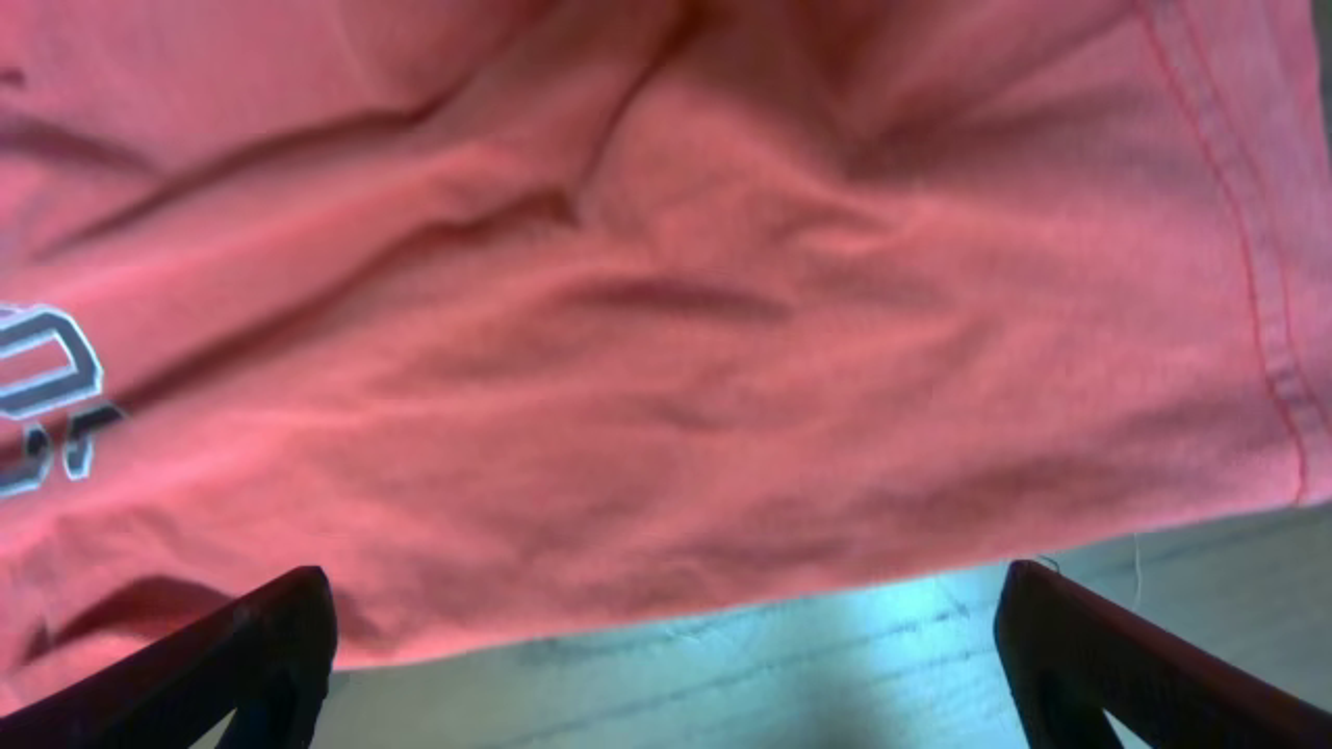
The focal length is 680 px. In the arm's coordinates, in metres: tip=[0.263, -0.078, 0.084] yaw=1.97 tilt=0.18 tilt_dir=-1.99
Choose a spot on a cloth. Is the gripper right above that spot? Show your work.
Cloth: at (579, 313)
Where the gripper would land: (705, 395)
Gap right in the image ~ -0.035 m
Gap up in the image ~ 0.022 m
Image right, in the arm's axes = (cos(yaw), sin(yaw)) = (cos(1.97), sin(1.97)) = (-0.389, 0.921)
Image up, in the arm's axes = (-sin(yaw), cos(yaw)) = (-0.921, -0.389)
Move = gap right * image right + gap up * image up = -0.035 * (-0.389, 0.921) + 0.022 * (-0.921, -0.389) = (-0.007, -0.041) m
Target = tip + move = (0.263, -0.078) + (-0.007, -0.041) = (0.256, -0.119) m
Distance to move = sqrt((-0.007)**2 + (-0.041)**2) = 0.042 m
Lined up (within 0.02 m)? 0.042 >= 0.02, so no
